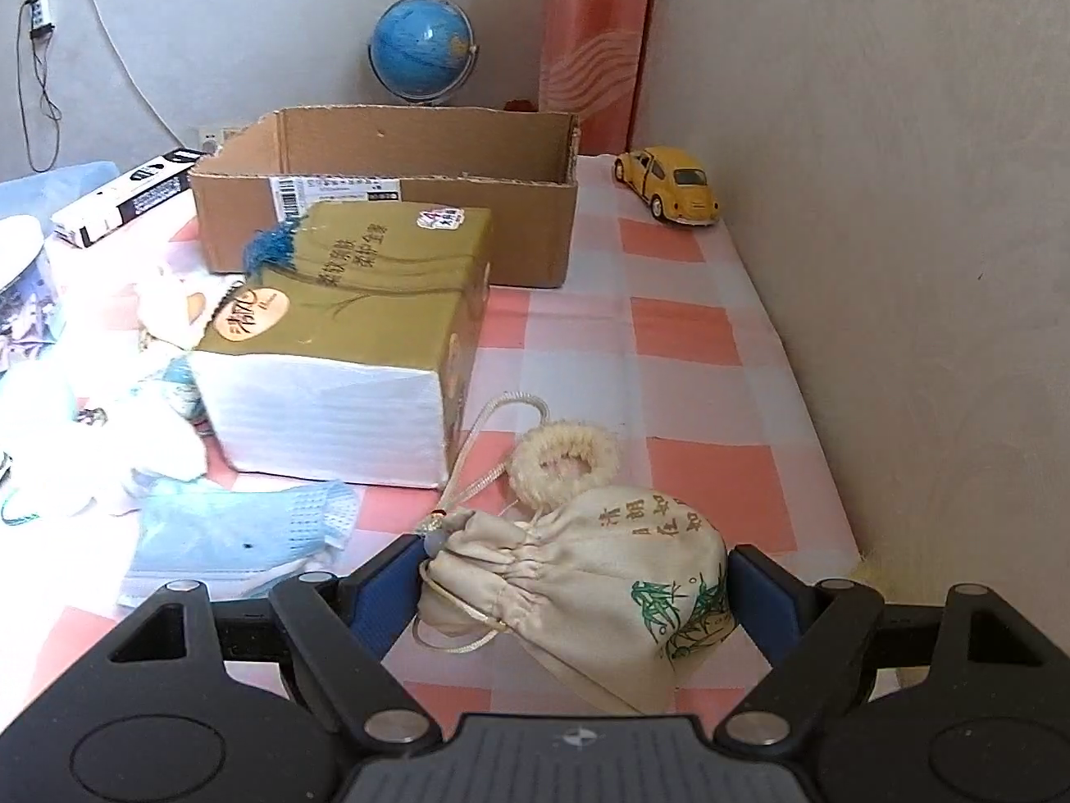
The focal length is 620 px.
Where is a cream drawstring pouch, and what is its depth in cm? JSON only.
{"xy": [611, 588], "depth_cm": 11.9}
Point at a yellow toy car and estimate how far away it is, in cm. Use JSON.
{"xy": [666, 176], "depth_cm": 42.1}
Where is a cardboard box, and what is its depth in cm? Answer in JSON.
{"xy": [461, 158], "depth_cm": 40.7}
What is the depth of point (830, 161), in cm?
28.0
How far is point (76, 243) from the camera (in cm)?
35.2
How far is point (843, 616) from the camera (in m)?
0.081
